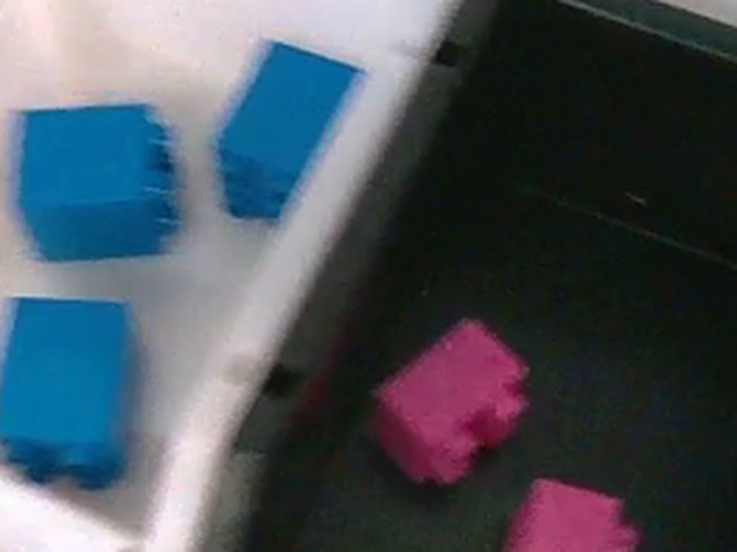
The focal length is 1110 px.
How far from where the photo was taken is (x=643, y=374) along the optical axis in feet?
1.021

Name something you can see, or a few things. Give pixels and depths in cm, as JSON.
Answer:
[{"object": "black tray", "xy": [687, 219], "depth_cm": 30.9}]

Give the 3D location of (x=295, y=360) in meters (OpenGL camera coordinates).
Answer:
(-0.015, -0.017, -0.226)

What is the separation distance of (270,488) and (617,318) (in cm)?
13.2

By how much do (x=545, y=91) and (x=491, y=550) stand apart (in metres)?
0.119

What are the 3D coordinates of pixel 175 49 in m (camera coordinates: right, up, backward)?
(-0.060, 0.069, -0.343)

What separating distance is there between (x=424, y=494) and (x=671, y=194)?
10.2 cm

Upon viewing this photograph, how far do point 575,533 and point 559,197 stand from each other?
0.351 ft

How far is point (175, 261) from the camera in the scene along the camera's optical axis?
0.324m

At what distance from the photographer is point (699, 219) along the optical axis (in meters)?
0.308

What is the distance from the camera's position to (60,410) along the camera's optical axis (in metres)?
0.266

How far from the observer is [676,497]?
295mm

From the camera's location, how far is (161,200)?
0.302 meters

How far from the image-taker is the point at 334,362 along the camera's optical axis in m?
0.240

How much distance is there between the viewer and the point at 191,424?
0.221 meters
